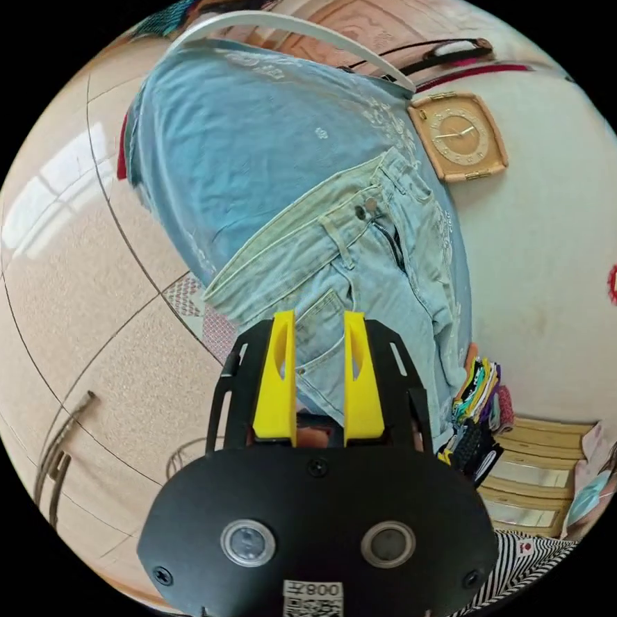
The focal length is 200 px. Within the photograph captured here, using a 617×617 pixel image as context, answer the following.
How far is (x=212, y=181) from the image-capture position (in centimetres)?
13.8

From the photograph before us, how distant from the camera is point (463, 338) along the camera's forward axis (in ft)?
2.27

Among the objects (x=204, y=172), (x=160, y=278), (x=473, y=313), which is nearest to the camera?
(x=204, y=172)

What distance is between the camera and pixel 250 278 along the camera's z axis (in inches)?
6.35

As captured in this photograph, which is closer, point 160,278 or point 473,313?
point 160,278

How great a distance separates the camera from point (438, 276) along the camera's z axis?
1.267 ft

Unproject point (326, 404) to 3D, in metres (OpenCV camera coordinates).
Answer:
(0.022, 0.121, 0.227)

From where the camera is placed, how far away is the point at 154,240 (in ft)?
1.38

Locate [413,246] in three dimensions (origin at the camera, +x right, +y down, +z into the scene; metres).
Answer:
(0.172, -0.105, 0.288)

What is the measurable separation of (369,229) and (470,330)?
97.9 cm

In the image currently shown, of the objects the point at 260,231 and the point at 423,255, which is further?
the point at 423,255

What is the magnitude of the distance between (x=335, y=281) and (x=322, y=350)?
72 mm

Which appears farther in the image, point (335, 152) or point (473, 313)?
point (473, 313)

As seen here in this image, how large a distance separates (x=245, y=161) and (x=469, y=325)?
108.4 centimetres

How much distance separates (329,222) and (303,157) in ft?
0.28

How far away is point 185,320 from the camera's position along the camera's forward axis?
0.48 metres

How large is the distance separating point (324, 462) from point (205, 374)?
578mm

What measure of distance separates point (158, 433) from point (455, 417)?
122.2cm

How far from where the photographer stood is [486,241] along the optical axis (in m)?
0.57

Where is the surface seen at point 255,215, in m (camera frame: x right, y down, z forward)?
(-0.046, -0.080, 0.156)

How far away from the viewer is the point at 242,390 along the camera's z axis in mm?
73

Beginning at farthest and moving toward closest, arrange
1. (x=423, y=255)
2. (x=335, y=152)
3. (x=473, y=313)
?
(x=473, y=313)
(x=423, y=255)
(x=335, y=152)

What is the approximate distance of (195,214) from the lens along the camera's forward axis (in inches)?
6.01
